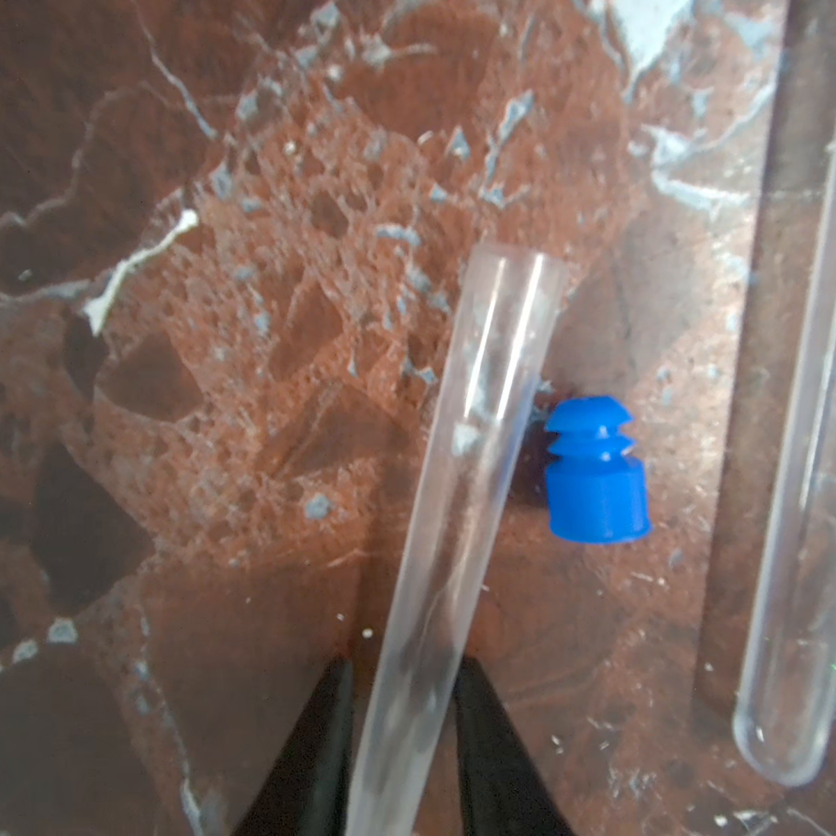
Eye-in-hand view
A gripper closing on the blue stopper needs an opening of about 1.5 centimeters.
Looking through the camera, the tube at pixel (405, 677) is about 8.4 centimeters away.
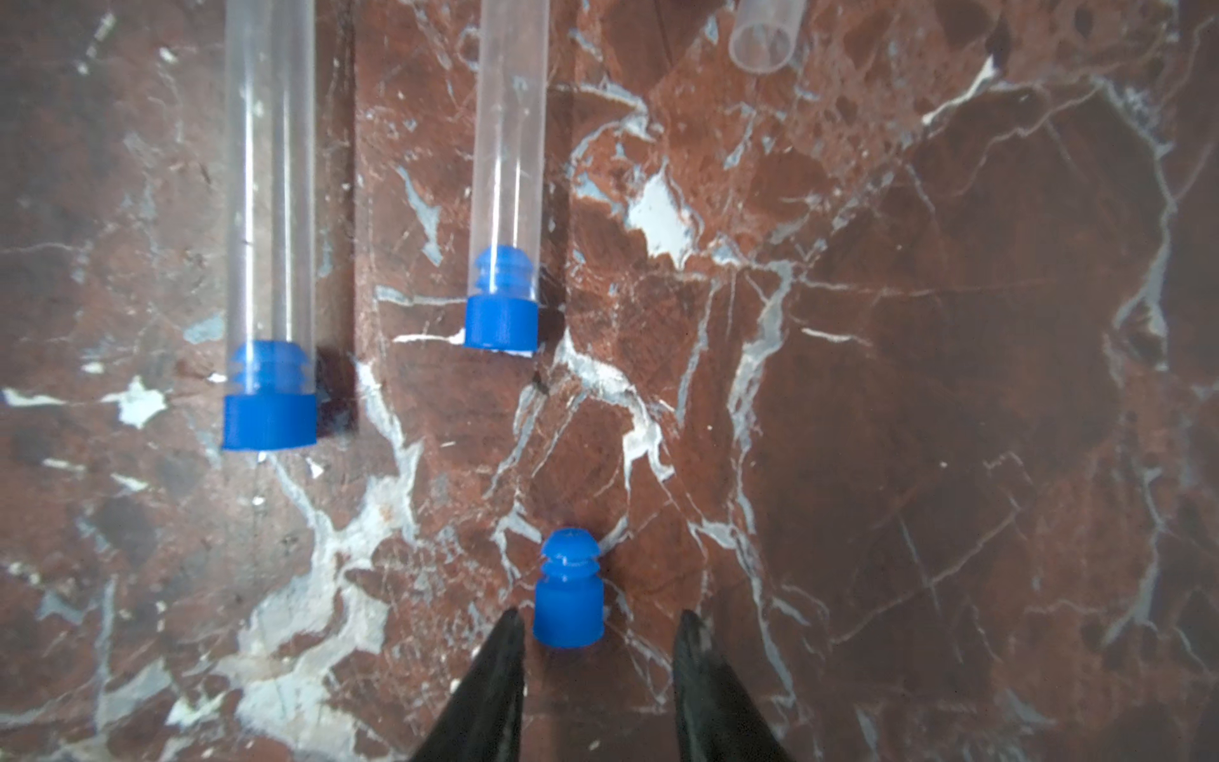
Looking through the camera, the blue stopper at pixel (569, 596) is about 9.3 centimeters away.
